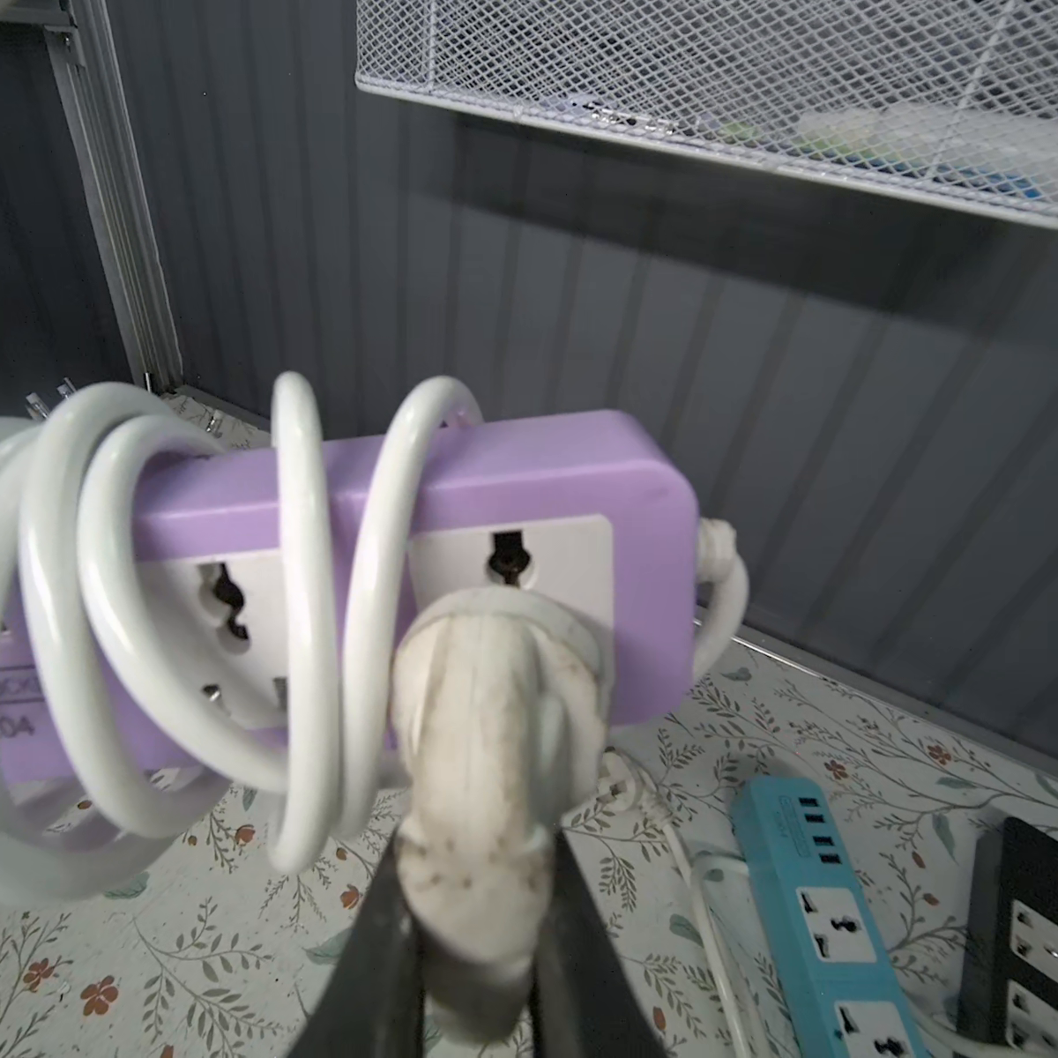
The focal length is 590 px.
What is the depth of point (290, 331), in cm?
67.8
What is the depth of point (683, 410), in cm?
50.1
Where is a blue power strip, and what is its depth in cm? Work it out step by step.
Location: (849, 1011)
Endpoints: (769, 944), (867, 908)
Size in the image = √((867 - 769)² + (944 - 908)²) = 104 px
Real size ≈ 5.8 cm
Depth = focal length × real size / size in the image = 590 × 5.8 / 104 = 32.9 cm
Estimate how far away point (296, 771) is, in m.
0.084
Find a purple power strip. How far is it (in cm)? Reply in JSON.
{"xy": [514, 472], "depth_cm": 9.1}
